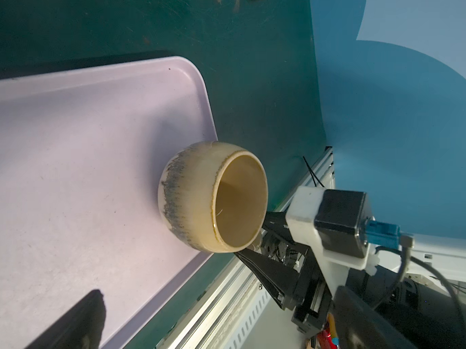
Q: What's the mustard-tan cup @ (206, 196)'s width? I need it in cm.
A: roughly 10.9 cm
Q: What is the distance between the camera and the mustard-tan cup @ (206, 196)? I need it in cm.
A: roughly 17.7 cm
Q: What's the depth to the lilac tray @ (38, 153)? I need it in cm.
A: roughly 16.5 cm
